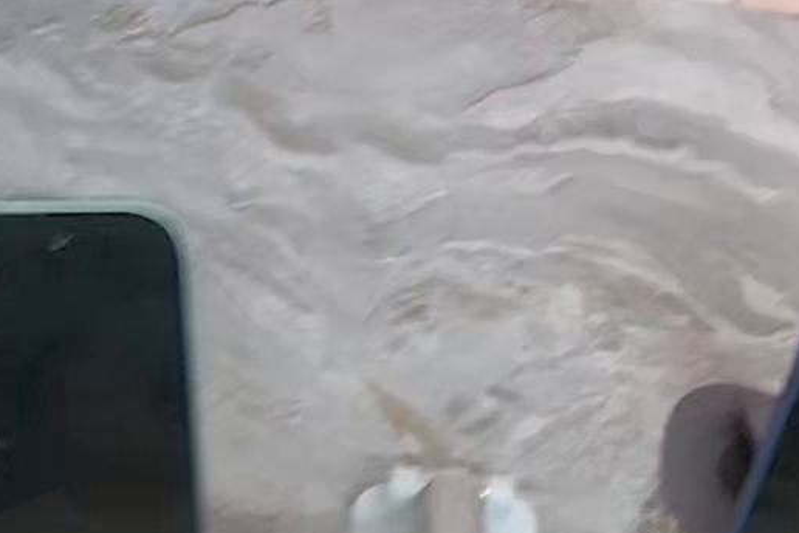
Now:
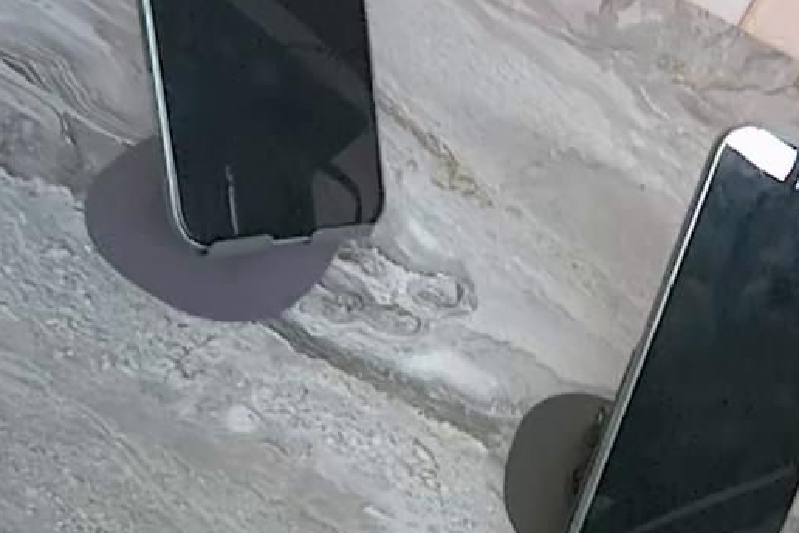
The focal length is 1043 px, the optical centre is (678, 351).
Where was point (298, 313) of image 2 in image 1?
out of view
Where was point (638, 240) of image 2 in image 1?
hidden
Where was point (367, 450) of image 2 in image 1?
out of view
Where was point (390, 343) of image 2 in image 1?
out of view
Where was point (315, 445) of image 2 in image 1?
out of view
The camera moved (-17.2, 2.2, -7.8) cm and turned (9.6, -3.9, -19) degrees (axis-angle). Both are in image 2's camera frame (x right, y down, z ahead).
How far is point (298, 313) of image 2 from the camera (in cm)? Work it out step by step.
Match in image 1: out of view, so can't triangulate
Estimated depth ≈ 38.7 cm
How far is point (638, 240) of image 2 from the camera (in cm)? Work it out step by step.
Match in image 1: hidden, so can't triangulate
Estimated depth ≈ 49.9 cm
